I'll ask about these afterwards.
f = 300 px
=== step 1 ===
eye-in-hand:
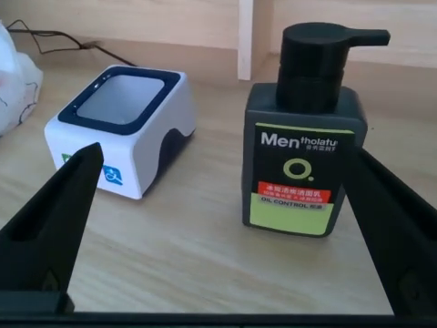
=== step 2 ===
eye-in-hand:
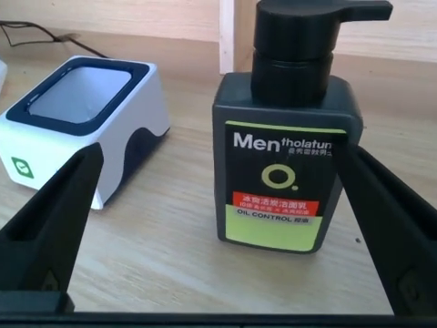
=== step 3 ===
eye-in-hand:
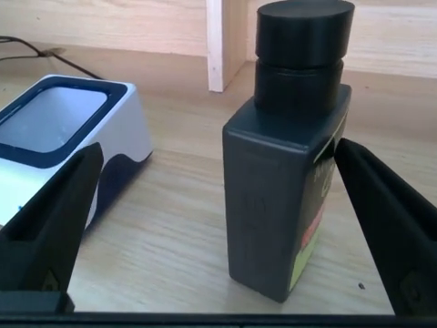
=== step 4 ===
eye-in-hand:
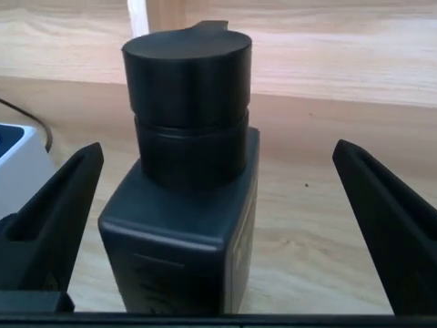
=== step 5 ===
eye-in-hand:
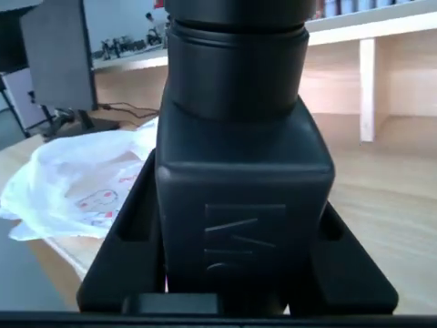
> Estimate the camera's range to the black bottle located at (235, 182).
about 6.1 cm
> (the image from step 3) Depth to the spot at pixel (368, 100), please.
about 32.5 cm
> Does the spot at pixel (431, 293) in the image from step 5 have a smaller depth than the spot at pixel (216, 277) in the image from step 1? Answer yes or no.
no
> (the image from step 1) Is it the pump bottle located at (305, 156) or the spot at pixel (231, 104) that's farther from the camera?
the spot at pixel (231, 104)
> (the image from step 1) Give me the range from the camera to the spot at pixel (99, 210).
about 24.5 cm
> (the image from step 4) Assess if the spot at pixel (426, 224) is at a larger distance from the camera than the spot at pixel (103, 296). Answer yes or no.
no
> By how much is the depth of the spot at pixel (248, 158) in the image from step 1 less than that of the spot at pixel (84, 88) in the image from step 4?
23.0 cm
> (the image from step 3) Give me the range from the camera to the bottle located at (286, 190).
about 11.0 cm
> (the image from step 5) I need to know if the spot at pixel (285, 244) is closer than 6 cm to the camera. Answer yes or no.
no
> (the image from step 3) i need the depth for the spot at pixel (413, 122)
about 29.1 cm
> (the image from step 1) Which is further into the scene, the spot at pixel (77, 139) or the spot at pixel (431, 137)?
the spot at pixel (431, 137)
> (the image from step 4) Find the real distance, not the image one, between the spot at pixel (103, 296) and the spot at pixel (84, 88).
about 33.3 cm
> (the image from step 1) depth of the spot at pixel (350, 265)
about 19.9 cm
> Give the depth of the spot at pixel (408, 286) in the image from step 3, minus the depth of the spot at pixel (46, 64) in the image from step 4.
-35.2 cm
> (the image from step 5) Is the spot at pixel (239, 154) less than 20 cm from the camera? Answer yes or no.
yes
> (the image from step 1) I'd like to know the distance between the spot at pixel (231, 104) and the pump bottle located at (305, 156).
about 20.6 cm
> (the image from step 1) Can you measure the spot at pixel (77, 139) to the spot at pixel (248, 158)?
about 14.1 cm
